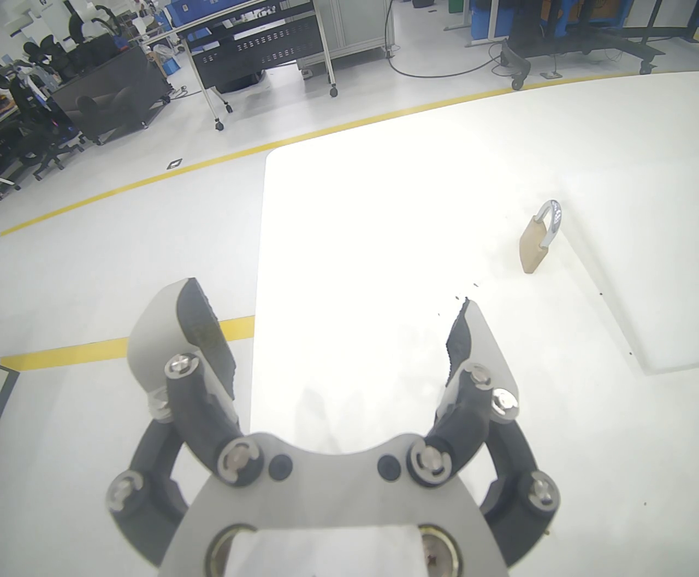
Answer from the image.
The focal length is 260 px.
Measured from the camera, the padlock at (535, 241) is 26.2 centimetres away.
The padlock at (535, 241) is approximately 2.8 centimetres in width.
